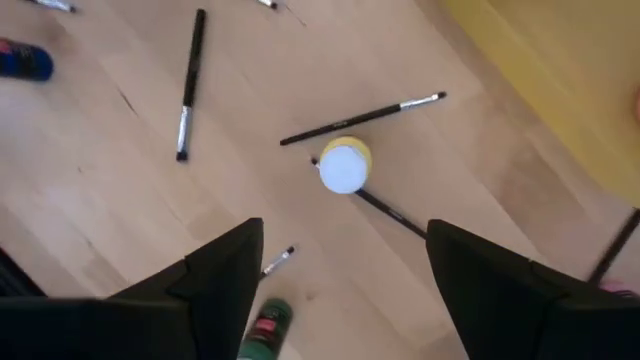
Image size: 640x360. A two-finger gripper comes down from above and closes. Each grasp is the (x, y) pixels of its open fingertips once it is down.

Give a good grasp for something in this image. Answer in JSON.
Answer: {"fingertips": [[311, 147], [381, 179]]}

